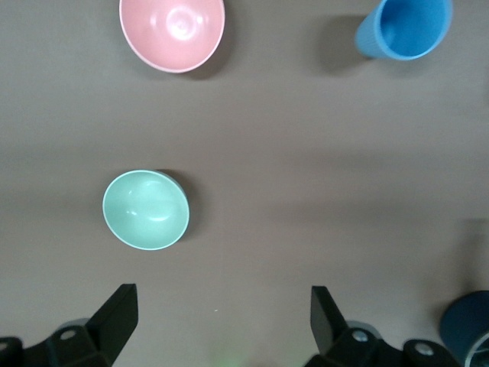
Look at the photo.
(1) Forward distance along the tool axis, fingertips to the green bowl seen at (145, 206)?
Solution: approximately 13.9 inches
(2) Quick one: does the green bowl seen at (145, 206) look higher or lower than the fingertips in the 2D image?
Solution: higher
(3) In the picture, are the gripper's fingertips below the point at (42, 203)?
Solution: yes
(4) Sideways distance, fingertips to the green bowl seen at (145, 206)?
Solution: 6.4 inches to the left
